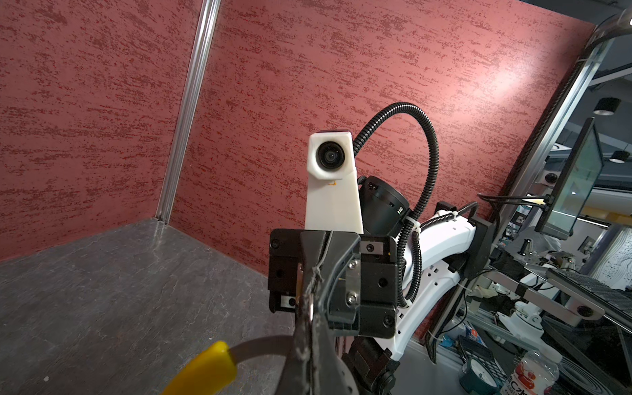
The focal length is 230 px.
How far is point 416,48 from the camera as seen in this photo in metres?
0.65

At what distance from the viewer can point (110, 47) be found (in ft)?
1.64

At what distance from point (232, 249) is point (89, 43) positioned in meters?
0.63

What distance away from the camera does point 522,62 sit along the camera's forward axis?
2.003 ft

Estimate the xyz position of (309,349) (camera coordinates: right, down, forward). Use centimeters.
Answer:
(-0.2, 4.6, 7.4)

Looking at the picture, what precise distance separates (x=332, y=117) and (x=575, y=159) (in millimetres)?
551

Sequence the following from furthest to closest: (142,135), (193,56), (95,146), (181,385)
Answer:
(193,56) → (142,135) → (95,146) → (181,385)

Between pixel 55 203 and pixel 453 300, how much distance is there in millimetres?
1072

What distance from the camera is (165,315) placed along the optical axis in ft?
1.60

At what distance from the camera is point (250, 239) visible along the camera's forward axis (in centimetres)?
82.4

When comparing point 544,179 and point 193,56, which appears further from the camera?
point 193,56

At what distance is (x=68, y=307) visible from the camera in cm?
42.3

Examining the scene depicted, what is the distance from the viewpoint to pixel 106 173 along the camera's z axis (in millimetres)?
602

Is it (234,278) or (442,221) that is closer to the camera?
(442,221)

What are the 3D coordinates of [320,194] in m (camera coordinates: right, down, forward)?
(0.003, -0.002, 0.179)

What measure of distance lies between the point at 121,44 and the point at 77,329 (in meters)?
0.57

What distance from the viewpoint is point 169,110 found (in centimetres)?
72.2
